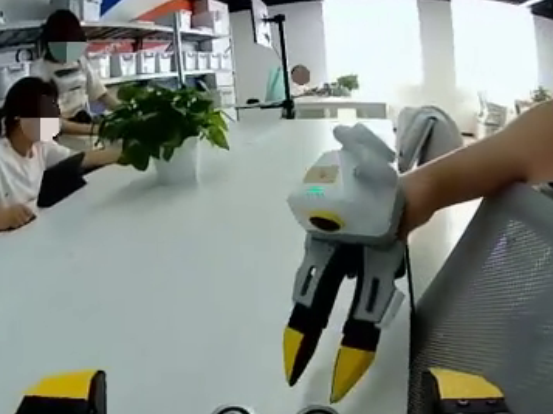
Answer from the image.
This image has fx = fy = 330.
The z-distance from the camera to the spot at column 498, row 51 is 4280 millimeters.
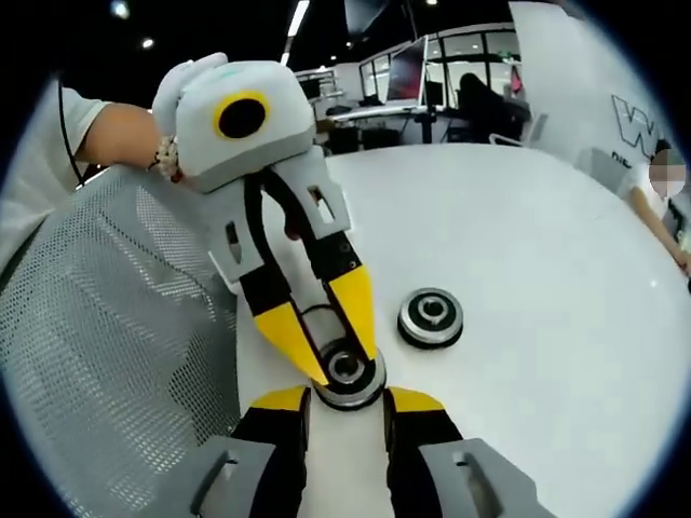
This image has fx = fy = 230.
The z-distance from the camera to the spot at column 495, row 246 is 204 millimeters.
